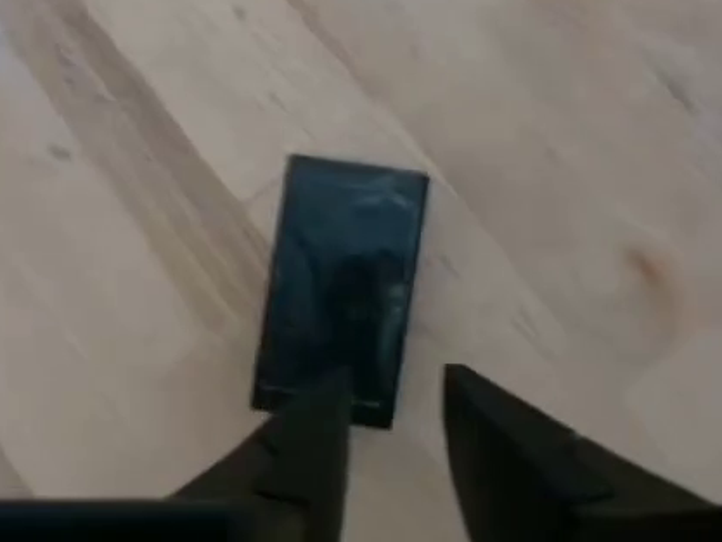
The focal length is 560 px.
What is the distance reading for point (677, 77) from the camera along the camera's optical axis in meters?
0.15

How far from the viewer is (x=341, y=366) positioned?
135 mm

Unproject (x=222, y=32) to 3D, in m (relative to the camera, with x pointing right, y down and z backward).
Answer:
(-0.039, -0.067, -0.160)

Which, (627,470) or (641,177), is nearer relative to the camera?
(627,470)

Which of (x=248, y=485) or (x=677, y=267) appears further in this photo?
(x=677, y=267)

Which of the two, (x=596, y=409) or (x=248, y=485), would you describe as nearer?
(x=248, y=485)

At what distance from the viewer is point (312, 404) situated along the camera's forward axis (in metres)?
0.08

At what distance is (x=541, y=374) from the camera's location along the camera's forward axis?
149mm

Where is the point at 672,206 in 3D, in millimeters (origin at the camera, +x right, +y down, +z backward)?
(82, -17, -151)

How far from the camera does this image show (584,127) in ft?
0.50

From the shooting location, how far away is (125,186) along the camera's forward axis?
158 millimetres

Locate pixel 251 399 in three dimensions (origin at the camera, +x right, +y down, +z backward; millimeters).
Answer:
(-27, 32, -138)

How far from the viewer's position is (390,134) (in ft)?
0.51

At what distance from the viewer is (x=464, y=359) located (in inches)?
5.93

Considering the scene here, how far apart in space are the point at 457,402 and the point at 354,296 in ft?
0.16

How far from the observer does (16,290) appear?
15.8 cm

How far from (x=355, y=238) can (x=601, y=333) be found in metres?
0.07

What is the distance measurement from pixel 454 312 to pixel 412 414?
0.03 metres

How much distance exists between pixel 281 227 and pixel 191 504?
108mm

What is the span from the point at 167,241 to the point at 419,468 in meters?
0.09

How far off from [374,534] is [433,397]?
0.132 feet
